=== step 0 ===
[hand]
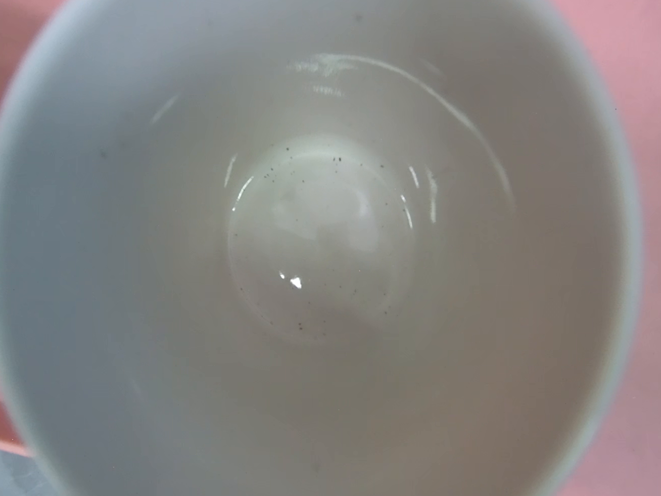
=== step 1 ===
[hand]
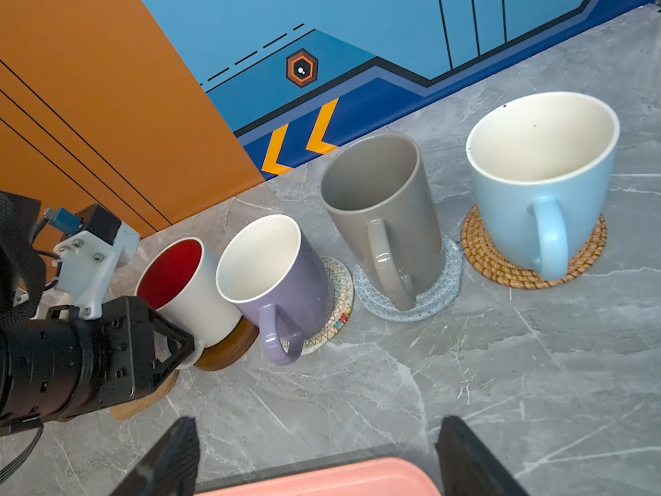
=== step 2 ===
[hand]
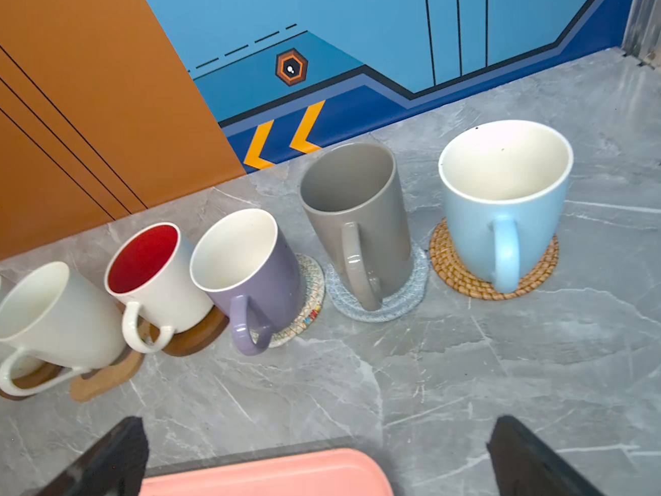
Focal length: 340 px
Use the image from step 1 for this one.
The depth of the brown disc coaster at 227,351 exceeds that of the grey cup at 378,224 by 12.6 centimeters.
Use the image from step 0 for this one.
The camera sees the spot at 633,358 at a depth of 14.4 centimeters.
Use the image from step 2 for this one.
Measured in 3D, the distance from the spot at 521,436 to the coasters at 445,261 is 25.5 centimeters.
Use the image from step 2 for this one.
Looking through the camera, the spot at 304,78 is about 47.5 centimeters away.
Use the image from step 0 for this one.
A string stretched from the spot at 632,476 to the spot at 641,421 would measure 2.2 centimeters.
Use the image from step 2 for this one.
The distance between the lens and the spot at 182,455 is 30.1 centimeters.
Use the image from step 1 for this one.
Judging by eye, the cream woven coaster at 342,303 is 34.1 centimeters from the camera.
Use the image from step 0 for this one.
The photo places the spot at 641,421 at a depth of 14.5 centimeters.
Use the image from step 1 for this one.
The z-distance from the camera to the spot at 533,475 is 21.4 centimeters.
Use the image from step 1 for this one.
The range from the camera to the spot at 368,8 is 41.6 centimeters.
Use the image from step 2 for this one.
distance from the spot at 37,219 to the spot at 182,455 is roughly 56.2 centimeters
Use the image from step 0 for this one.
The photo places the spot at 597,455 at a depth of 14.5 centimeters.
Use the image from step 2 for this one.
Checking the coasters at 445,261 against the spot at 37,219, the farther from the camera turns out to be the spot at 37,219.
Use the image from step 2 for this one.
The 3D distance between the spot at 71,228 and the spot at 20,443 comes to 39.0 centimeters.
